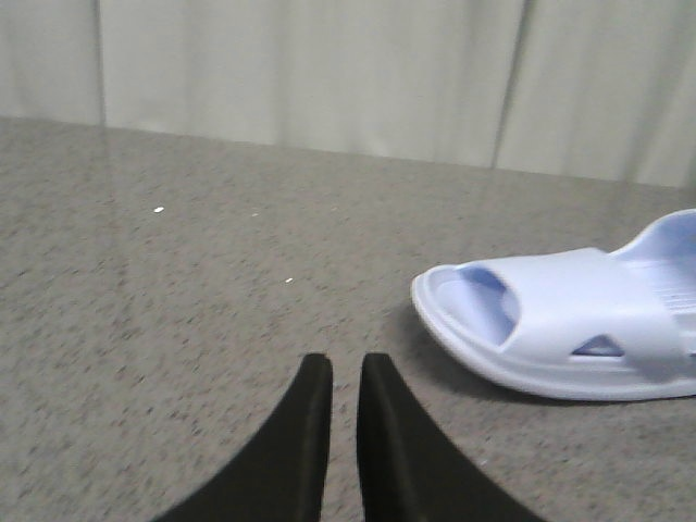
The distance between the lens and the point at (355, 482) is 0.224 meters.
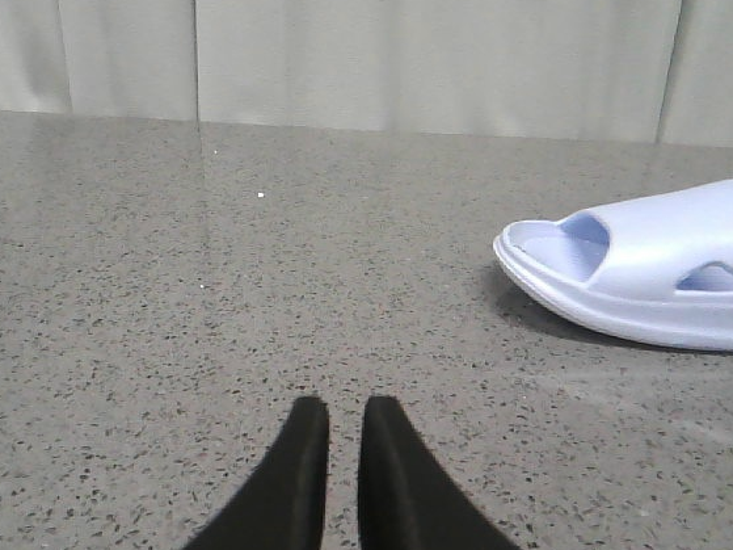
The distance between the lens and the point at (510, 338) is 0.298 meters.
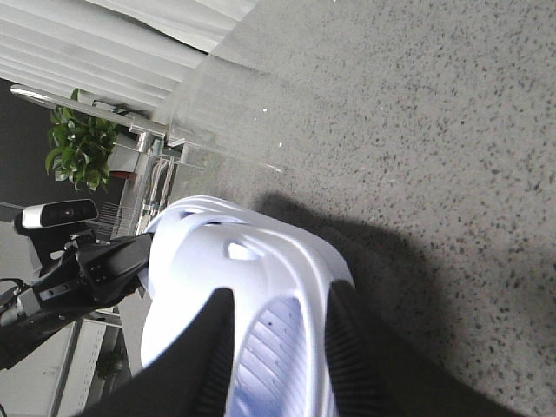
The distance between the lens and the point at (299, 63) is 0.416 meters.
